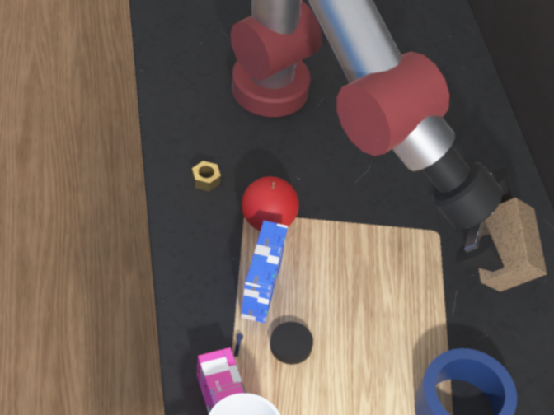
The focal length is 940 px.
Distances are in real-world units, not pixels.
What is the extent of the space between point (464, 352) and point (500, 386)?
0.052m

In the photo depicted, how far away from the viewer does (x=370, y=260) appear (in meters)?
1.142

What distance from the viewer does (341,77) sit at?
1335mm

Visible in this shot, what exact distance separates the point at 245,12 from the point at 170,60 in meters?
0.154

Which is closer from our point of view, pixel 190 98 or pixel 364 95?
pixel 364 95

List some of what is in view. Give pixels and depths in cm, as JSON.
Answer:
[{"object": "nut", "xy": [206, 170], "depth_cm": 119.7}, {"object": "box", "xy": [264, 272], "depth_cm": 103.0}]

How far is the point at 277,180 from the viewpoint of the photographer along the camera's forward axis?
1126 millimetres

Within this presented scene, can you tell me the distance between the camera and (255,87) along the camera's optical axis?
1.257 metres

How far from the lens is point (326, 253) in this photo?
1.143 m

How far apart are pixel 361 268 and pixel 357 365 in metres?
0.134

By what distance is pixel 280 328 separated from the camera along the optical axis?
1057mm

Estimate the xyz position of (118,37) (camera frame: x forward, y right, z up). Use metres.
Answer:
(2.282, -0.384, 0.412)

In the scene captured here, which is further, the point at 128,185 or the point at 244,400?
the point at 128,185

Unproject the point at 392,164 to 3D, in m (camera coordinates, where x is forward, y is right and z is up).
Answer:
(1.243, 0.153, 0.058)

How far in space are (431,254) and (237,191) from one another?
10.14 inches

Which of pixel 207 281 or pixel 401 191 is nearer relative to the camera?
pixel 207 281

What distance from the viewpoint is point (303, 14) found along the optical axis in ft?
3.961

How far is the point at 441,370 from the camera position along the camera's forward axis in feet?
3.325
